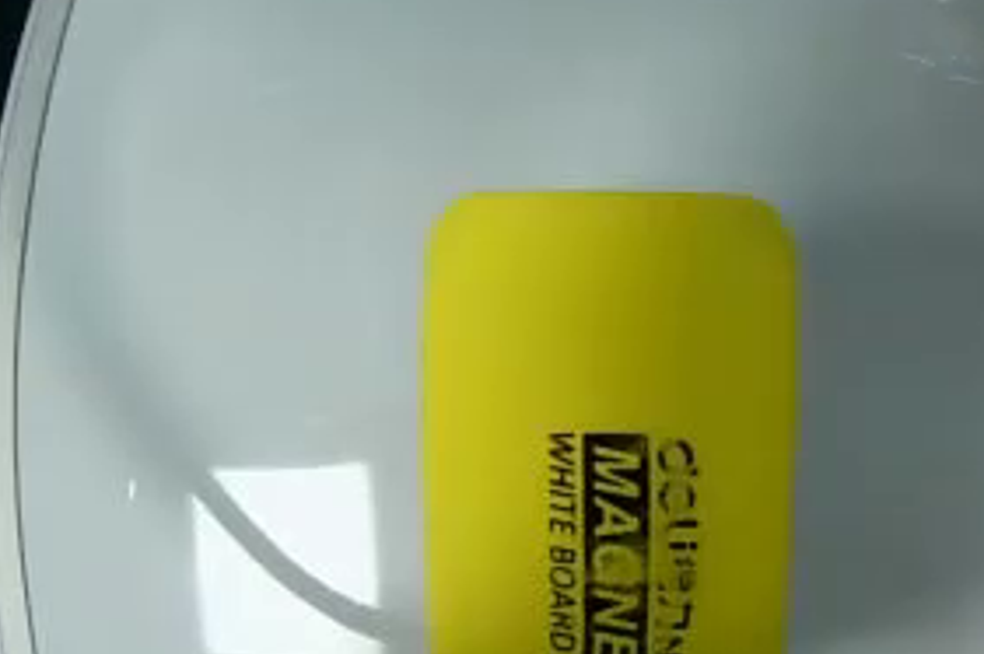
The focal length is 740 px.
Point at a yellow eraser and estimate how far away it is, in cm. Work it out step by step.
Location: (611, 327)
Endpoints: (428, 559), (786, 559)
Apparent size = 786 - 428 = 358 px
Actual size: about 4.3 cm
Distance from the camera = focal length * actual size / apparent size = 740 * 4.3 / 358 = 8.9 cm
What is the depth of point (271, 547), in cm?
14.6
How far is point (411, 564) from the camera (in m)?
0.149
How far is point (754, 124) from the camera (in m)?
0.154
